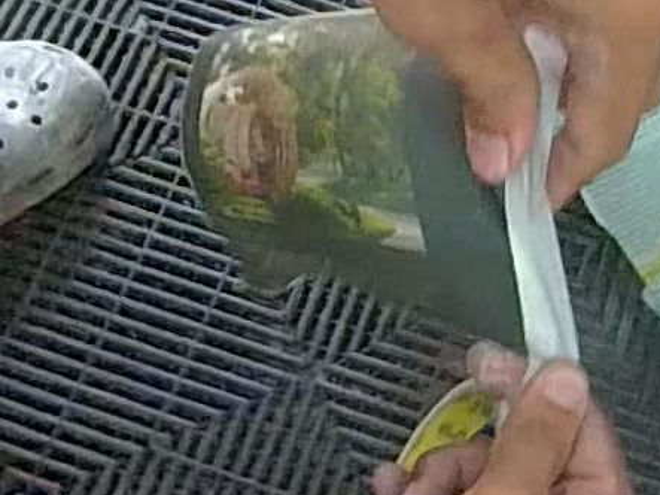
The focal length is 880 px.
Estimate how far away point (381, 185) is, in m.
0.311
